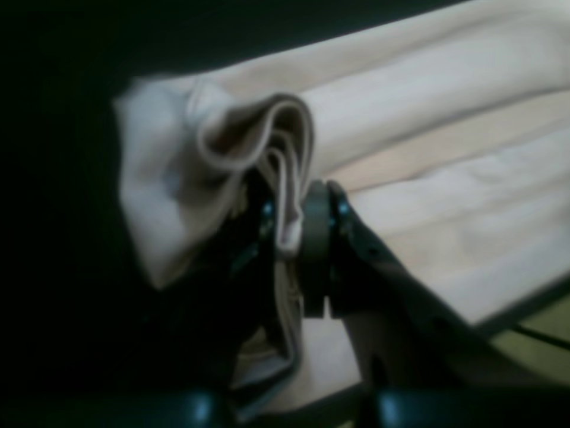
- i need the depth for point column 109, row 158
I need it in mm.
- It's about 155 millimeters away.
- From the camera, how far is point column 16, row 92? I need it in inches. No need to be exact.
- 6 inches from the camera.
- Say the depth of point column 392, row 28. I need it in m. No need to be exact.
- Its depth is about 0.18 meters.
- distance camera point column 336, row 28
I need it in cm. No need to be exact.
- Point column 336, row 28 sits about 18 centimeters away.
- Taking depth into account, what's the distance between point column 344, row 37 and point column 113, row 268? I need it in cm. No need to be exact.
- Roughly 17 centimeters in a straight line.
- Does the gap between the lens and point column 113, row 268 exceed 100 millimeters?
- yes
